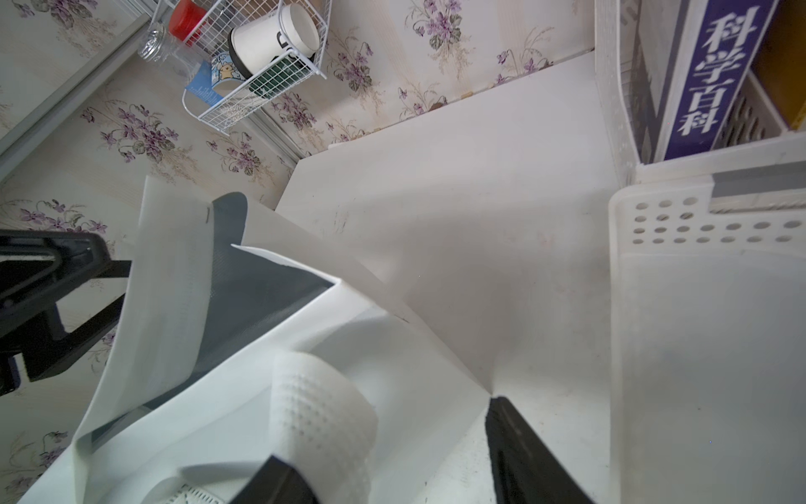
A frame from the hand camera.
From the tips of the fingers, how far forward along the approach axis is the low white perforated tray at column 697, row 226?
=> 16.5 centimeters
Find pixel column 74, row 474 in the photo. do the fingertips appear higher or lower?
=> higher
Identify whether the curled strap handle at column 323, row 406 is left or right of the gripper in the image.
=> left
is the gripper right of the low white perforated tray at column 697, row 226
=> nope
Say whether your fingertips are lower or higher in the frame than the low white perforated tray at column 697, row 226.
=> lower
